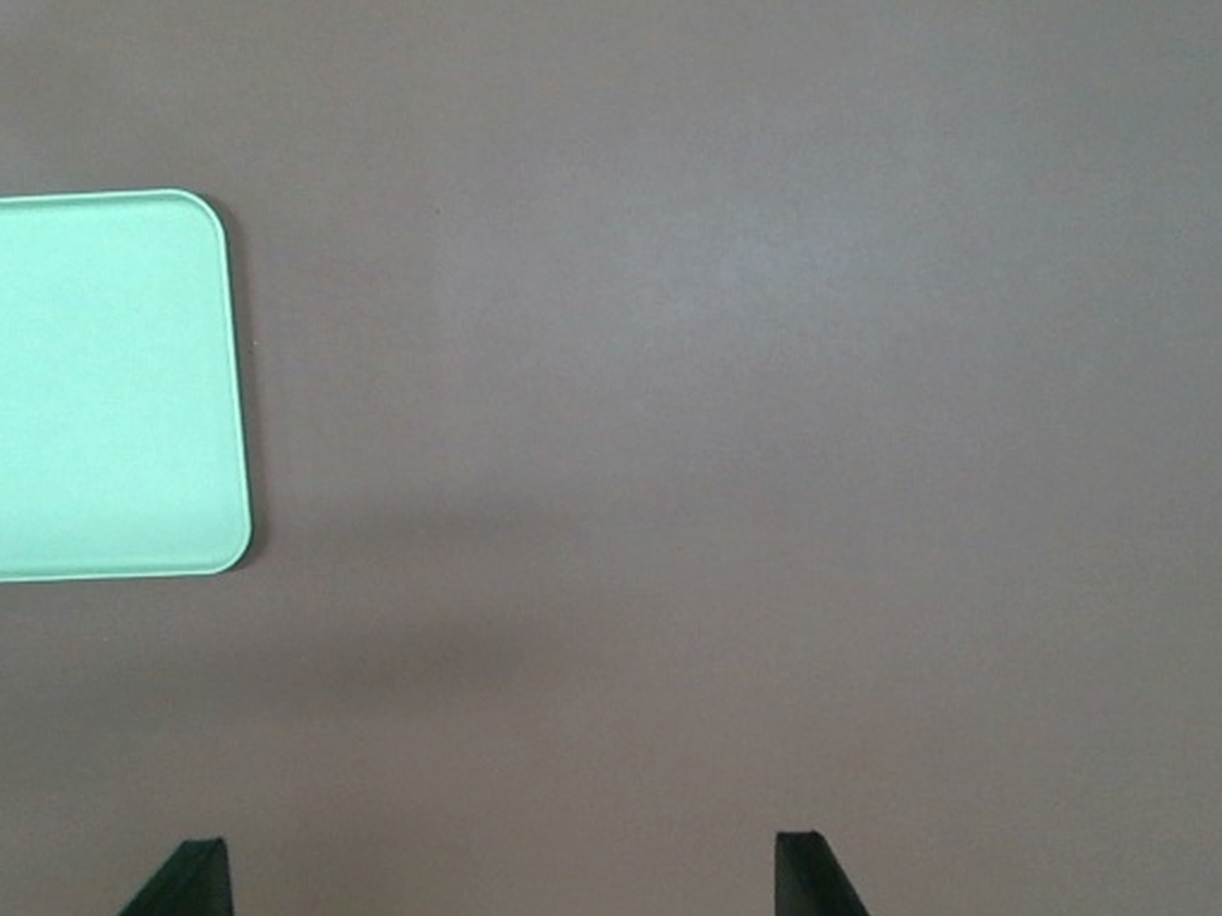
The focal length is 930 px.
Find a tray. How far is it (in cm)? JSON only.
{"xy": [20, 393], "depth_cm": 65.0}
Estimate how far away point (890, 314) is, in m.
0.632
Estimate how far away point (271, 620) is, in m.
0.676
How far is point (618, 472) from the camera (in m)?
0.653
